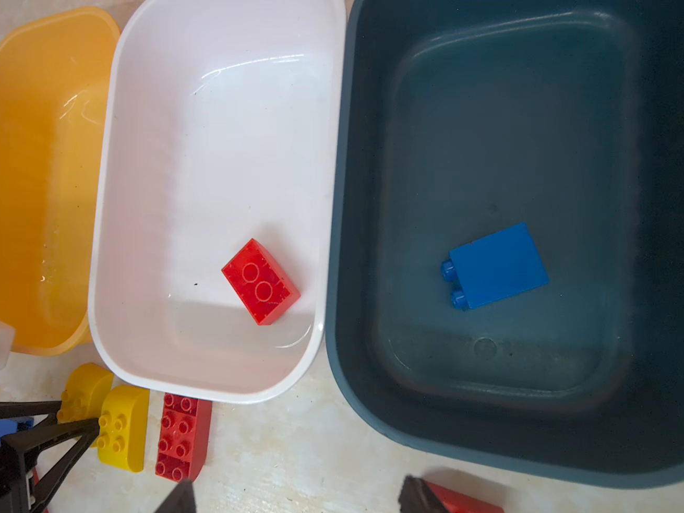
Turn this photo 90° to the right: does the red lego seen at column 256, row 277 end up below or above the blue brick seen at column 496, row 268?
above
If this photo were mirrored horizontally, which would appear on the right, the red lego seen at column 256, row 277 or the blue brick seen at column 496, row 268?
the red lego
